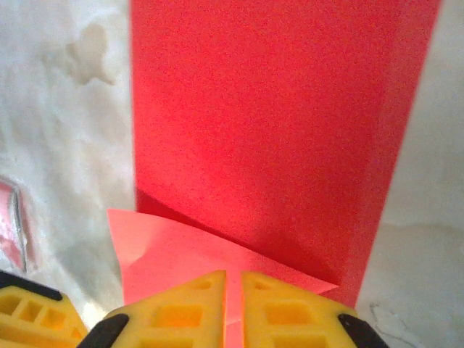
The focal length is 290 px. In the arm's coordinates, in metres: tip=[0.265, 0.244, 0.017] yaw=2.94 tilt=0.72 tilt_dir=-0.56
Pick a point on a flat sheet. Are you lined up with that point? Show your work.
Flat sheet: at (268, 123)
Where the gripper would land if lowered vertically: (249, 273)
Gap right in the picture ~ 0.007 m
Gap up in the picture ~ 0.051 m
Picture right, in the arm's axes = (cos(yaw), sin(yaw)) = (cos(2.94), sin(2.94)) = (-0.980, 0.200)
Picture up, in the arm's axes = (-sin(yaw), cos(yaw)) = (-0.200, -0.980)
Move = gap right * picture right + gap up * picture up = 0.007 * (-0.980, 0.200) + 0.051 * (-0.200, -0.980) = (-0.017, -0.049) m
Target = tip + move = (0.265, 0.244) + (-0.017, -0.049) = (0.248, 0.195) m
Distance to move = sqrt((-0.017)**2 + (-0.049)**2) = 0.052 m
Lined up (within 0.02 m)? 0.052 >= 0.02, so no
